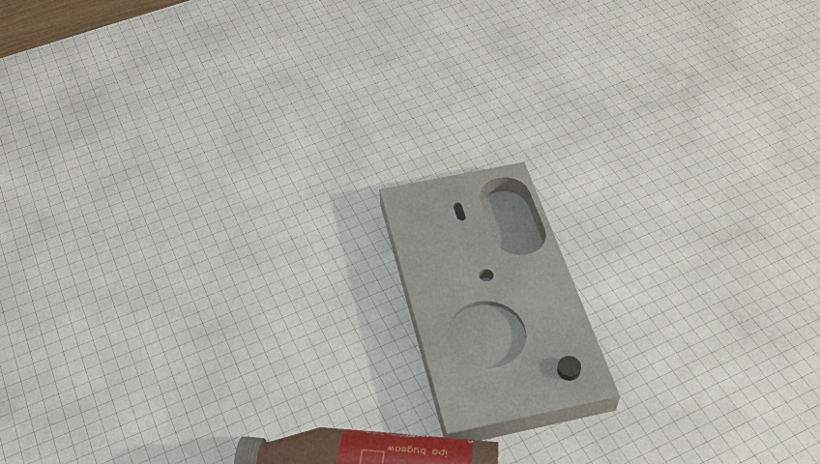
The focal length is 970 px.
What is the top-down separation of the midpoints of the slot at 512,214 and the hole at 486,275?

58 millimetres

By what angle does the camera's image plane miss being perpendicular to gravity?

38 deg

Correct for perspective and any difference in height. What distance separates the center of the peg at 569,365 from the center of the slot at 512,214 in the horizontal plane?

133 millimetres

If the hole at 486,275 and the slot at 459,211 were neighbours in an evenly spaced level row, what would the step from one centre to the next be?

60 millimetres

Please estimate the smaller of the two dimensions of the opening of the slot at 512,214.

38 millimetres

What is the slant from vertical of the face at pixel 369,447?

77 deg

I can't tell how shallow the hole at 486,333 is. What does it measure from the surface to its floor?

5 millimetres

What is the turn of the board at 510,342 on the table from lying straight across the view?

77 deg

